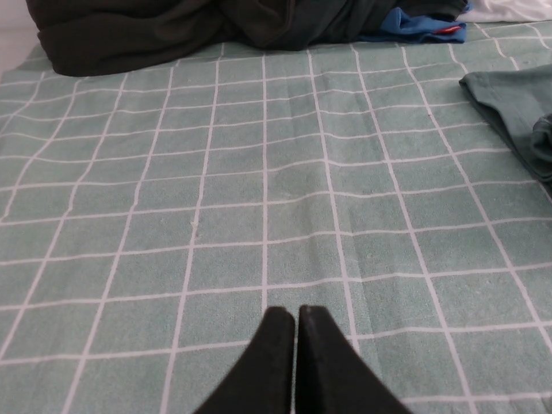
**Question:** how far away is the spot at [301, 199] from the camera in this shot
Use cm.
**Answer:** The z-distance from the camera to the spot at [301, 199] is 36.5 cm.

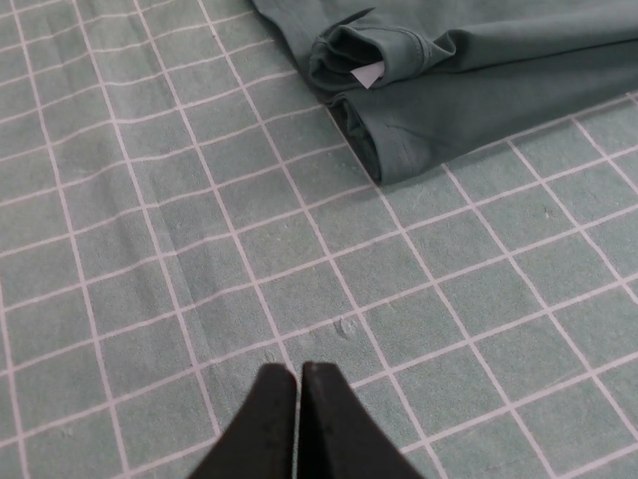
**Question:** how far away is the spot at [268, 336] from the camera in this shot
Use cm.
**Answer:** The z-distance from the camera to the spot at [268, 336] is 36.3 cm.

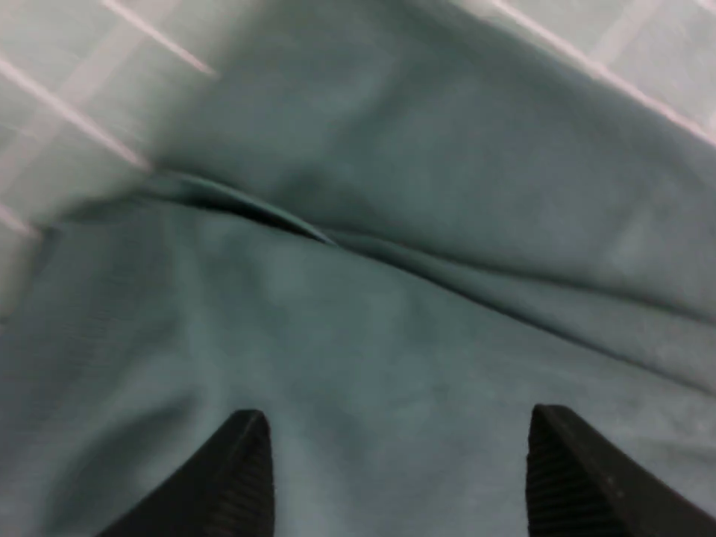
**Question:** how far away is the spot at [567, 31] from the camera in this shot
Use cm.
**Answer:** The z-distance from the camera to the spot at [567, 31] is 23.6 cm.

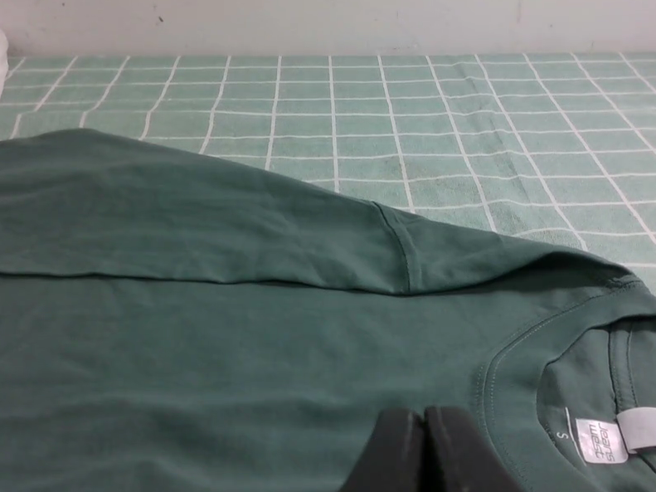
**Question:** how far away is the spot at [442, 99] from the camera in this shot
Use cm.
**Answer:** The z-distance from the camera to the spot at [442, 99] is 65.0 cm.

